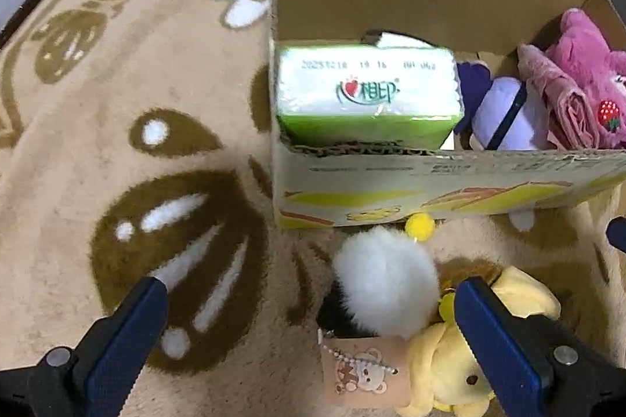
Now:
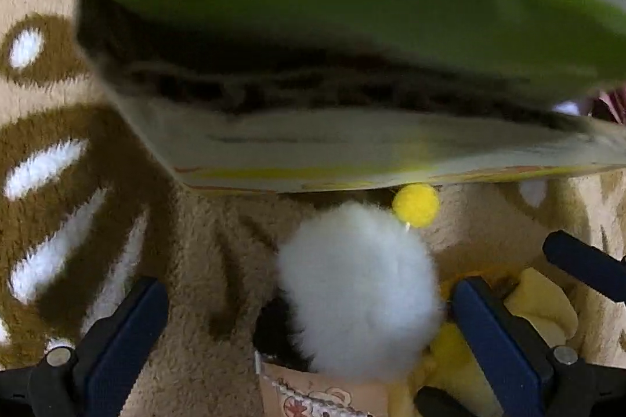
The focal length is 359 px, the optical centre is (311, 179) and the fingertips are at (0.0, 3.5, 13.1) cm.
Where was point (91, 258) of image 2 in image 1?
[206, 270]
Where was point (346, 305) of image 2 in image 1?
[374, 284]
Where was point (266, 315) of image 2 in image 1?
[324, 305]
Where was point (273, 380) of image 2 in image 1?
[330, 348]
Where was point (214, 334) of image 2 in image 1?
[290, 321]
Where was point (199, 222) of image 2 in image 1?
[282, 246]
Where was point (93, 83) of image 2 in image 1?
[211, 157]
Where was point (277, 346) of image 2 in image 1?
[332, 323]
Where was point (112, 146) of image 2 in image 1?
[224, 197]
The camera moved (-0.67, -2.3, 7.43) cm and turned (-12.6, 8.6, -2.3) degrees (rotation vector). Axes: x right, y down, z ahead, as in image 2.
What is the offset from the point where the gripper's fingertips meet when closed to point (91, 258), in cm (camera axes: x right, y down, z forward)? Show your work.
Same point in image 1: (206, 270)
Lens distortion: too large to triangulate
Estimated depth ≈ 11.2 cm
Right of the camera ≈ -8.1 cm
Down from the camera ≈ 3.0 cm
From the fingertips = (right, down, depth) − fingertips = (-8.1, 3.0, 11.2) − (0.0, 3.5, 13.1) = (-8.1, -0.5, -1.9) cm
Between the fingers? no
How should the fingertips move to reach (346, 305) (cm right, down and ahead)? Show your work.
Same point in image 1: (374, 284)
Lens distortion: small
Without the rotation = (374, 284) rotated by (12.6, -8.6, 2.3) degrees = (315, 203)
Disparity in y = 203 − 305 = -102 px
Pixels from centre = 203 − 179 = 24 px
Depth = (focal length × move down − pixels from centre × move ahead) ÷ disparity = (359 × (-2.3) − 24 × 7.43) ÷ (-102) = (-825.7 − 178.32) ÷ (-102) = -1004.02 ÷ (-102) = 9.8 cm
Right of the camera ≈ 1.0 cm
Down from the camera ≈ 3.6 cm
From the fingertips = (right, down, depth) − fingertips = (1.0, 3.6, 9.8) − (0.0, 3.5, 13.1) = (1.0, 0.1, -3.3) cm
Between the fingers? maybe
